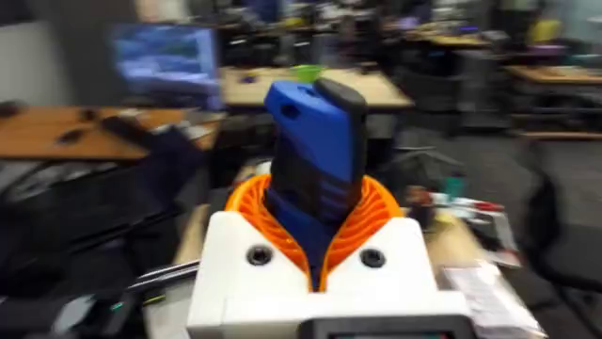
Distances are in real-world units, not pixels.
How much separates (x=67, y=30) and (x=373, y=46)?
4641 mm

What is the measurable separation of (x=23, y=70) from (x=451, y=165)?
3483 mm

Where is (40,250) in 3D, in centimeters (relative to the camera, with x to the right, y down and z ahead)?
(-144.9, 47.3, 188.7)

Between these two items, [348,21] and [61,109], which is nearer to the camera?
[61,109]

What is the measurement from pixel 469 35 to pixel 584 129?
196.8 centimetres

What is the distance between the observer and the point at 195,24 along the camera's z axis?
139.6cm

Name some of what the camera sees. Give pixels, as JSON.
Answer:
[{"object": "blue screwdriver", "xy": [315, 141]}]

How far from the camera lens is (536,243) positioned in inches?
57.51

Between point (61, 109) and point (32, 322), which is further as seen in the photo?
point (61, 109)

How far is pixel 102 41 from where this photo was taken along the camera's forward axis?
8.798ft

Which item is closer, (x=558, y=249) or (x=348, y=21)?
(x=558, y=249)

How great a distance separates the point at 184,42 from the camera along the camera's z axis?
1.435 metres

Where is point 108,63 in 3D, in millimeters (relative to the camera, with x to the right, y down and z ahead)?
(-1572, -812, 2754)

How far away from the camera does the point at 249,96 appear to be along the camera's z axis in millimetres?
2333

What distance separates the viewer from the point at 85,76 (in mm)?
2826

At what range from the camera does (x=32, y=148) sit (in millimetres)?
1455

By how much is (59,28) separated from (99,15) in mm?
350

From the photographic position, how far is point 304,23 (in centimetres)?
517.2
